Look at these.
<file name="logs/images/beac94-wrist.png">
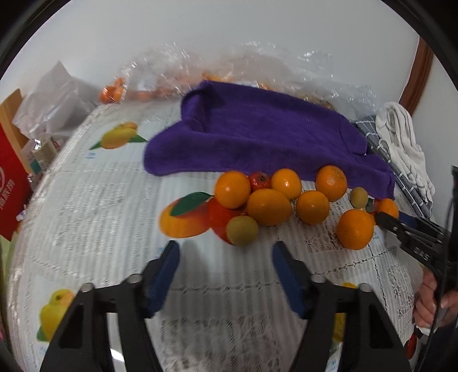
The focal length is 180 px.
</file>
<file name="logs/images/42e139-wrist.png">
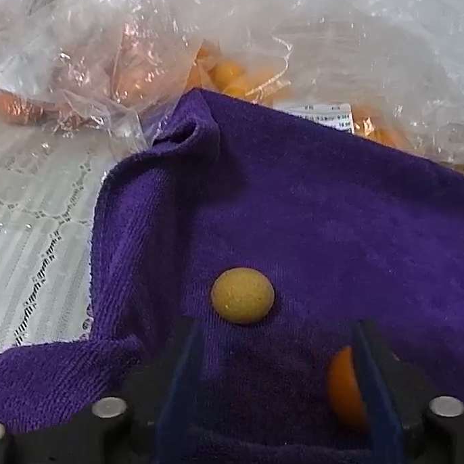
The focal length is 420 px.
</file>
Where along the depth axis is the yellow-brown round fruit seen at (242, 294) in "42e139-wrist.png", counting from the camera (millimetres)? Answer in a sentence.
From the look of it, the yellow-brown round fruit seen at (242, 294) in "42e139-wrist.png" is 161mm from the camera.
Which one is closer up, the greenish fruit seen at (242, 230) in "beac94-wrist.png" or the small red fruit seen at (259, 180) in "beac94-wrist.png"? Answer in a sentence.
In the depth comparison of the greenish fruit seen at (242, 230) in "beac94-wrist.png" and the small red fruit seen at (259, 180) in "beac94-wrist.png", the closer one is the greenish fruit.
